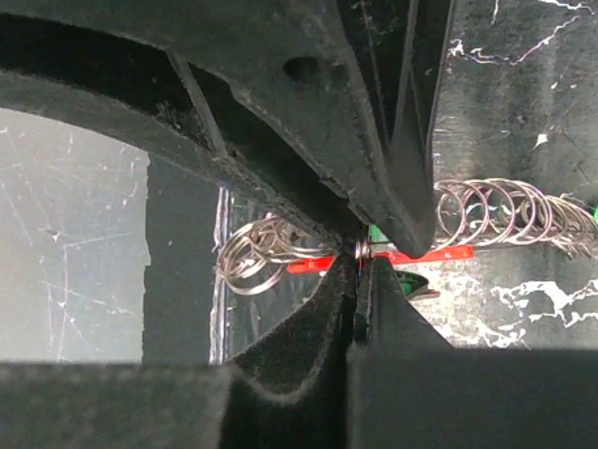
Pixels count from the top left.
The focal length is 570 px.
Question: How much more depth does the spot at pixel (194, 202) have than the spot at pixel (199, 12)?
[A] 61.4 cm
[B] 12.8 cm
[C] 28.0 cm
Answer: [C]

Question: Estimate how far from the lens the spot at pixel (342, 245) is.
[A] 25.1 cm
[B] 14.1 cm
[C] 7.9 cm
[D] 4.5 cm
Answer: [B]

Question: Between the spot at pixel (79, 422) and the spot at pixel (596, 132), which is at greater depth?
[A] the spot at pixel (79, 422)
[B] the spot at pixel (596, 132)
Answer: [B]

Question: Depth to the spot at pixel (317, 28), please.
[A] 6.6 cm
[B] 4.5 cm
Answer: [A]

